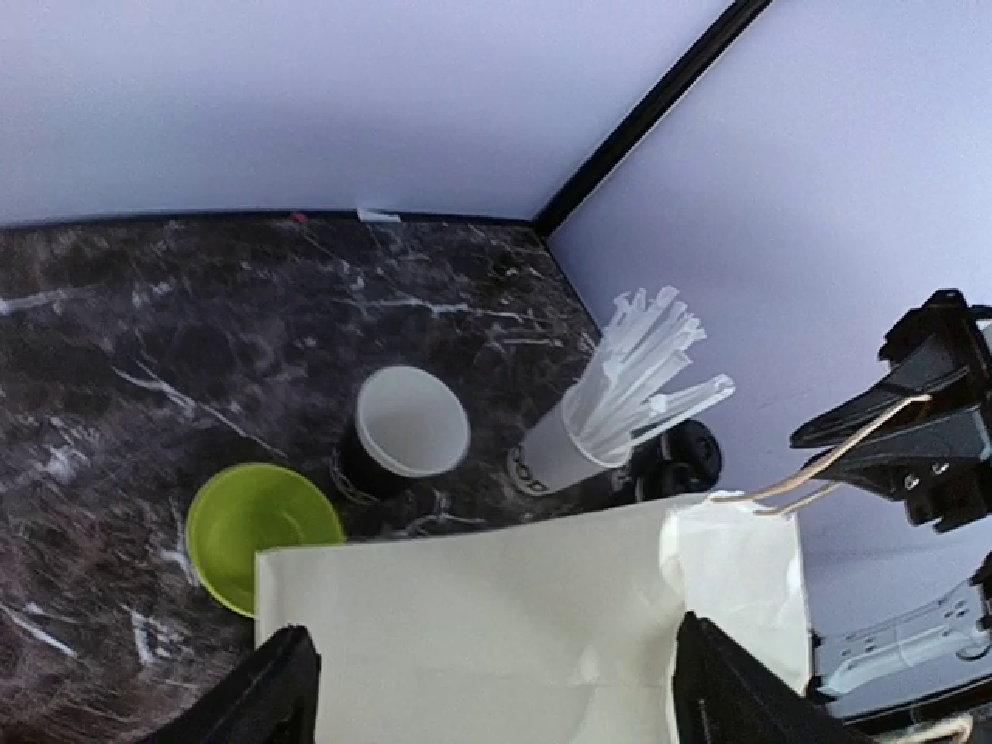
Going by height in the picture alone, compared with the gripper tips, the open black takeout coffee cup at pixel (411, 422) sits higher.
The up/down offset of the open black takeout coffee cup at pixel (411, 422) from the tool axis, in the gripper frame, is 4 in down.
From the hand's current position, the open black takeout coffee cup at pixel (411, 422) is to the left.
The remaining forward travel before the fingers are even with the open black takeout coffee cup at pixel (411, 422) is 12 in.
